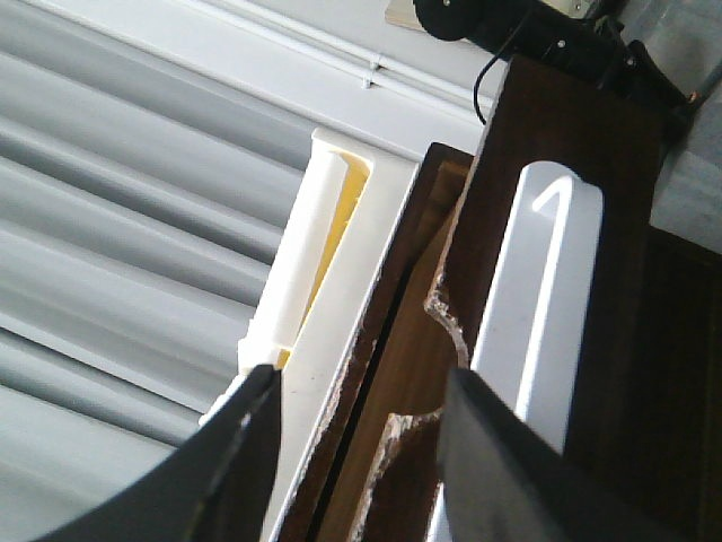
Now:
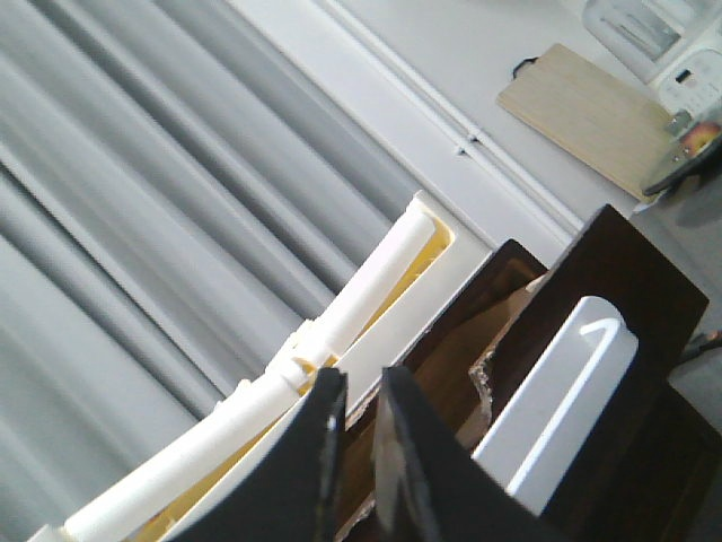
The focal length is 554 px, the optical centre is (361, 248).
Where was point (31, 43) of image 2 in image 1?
out of view
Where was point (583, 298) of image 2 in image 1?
[524, 169]
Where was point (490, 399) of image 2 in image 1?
[458, 329]
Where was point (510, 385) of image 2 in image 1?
[476, 304]
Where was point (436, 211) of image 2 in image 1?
[343, 145]
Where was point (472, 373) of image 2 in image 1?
[428, 308]
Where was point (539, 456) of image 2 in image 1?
[534, 376]
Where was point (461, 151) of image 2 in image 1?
[370, 84]
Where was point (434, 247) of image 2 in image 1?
[355, 185]
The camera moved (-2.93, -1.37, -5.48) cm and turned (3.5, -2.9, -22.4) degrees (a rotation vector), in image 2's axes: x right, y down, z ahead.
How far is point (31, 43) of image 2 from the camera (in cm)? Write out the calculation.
Same point in image 1: out of view, so can't triangulate
Depth by eye: about 99.9 cm
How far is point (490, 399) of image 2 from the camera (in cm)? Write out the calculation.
Same point in image 1: (458, 329)
Lens distortion: small
Without the rotation = (458, 329) rotated by (-3.5, 2.9, 22.4) degrees = (442, 401)
Disparity in x = 442 - 490 = -48 px
Pixels from centre = 442 - 361 = 81 px
Depth = (focal length * move right - pixels from centre * move ahead) / disparity = (554 * (-2.93) - 81 * (-5.48)) / (-48) = (-1623.22 - (-443.88)) / (-48) = -1179.34 / (-48) = 24.6 cm
